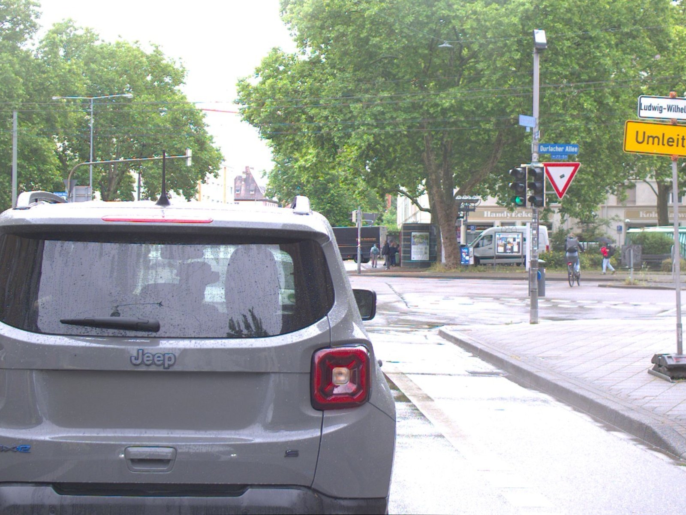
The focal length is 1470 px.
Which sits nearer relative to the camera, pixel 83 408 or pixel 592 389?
pixel 83 408

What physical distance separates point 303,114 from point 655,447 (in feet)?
205

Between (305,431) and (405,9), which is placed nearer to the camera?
(305,431)

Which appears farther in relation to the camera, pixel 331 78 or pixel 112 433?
pixel 331 78

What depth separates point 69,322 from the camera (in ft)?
16.1

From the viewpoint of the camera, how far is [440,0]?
7096cm

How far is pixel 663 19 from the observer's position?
237 ft

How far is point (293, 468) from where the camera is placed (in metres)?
4.98

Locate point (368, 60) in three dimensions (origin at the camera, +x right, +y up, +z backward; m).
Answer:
(1.23, 9.57, -71.93)

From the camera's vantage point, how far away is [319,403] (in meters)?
5.08

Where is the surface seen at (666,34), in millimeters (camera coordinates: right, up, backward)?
(15946, 10914, -72565)

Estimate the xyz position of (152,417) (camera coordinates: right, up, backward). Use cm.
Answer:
(-64, -53, -491)

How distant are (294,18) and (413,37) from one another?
770 centimetres

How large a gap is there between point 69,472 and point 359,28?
217 feet

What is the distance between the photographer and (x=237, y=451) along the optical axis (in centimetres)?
491

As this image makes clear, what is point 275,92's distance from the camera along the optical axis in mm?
73796

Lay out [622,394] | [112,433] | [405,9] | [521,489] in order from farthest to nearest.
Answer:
[405,9], [622,394], [521,489], [112,433]

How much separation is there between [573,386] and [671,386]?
3.41 ft

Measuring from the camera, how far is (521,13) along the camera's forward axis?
7012 cm

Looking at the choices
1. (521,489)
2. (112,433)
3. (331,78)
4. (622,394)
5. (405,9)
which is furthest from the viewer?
(331,78)

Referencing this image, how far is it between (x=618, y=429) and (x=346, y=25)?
203ft

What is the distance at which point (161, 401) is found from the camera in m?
4.96

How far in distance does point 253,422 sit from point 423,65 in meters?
66.6
